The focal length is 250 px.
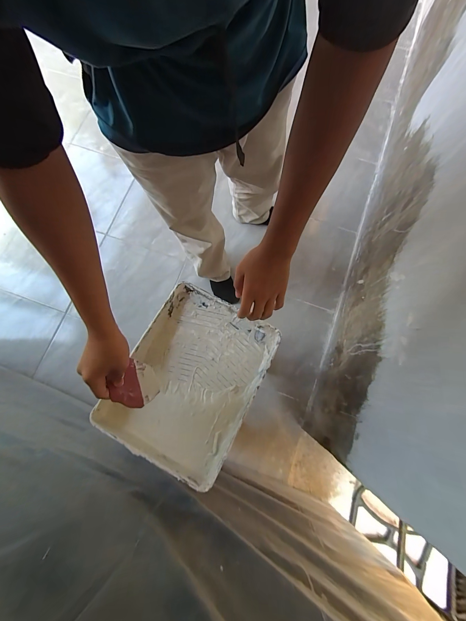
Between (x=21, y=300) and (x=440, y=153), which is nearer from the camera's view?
(x=440, y=153)

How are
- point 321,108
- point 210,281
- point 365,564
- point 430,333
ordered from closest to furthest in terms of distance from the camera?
1. point 321,108
2. point 430,333
3. point 365,564
4. point 210,281

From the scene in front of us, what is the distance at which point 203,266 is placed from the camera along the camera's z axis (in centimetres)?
93.5

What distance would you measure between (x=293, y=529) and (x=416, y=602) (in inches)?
9.05

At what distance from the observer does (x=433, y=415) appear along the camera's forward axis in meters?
0.389

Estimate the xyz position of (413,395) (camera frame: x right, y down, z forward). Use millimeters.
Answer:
(324, 153, 449)

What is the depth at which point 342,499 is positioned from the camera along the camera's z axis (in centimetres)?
93.5

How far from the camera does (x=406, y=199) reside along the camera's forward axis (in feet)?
2.621

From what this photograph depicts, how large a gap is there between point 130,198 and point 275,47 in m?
0.999

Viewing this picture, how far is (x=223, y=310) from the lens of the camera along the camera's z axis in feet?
1.967

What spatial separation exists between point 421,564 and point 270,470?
1.923 feet

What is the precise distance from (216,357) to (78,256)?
34.9cm

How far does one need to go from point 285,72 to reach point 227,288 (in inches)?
28.07

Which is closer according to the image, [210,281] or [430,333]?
[430,333]

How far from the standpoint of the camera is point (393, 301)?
25.80 inches

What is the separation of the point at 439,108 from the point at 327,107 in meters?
0.860

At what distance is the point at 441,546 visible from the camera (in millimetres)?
321

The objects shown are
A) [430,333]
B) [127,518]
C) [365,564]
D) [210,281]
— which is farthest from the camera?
[210,281]

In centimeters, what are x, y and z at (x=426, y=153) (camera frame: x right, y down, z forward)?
(58.6, -47.3, 75.9)

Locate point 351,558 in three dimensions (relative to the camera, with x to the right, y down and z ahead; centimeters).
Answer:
(25.7, 53.9, 54.6)

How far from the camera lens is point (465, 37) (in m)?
0.771

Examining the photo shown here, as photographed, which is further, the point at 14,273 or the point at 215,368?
the point at 14,273

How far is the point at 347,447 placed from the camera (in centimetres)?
61.4
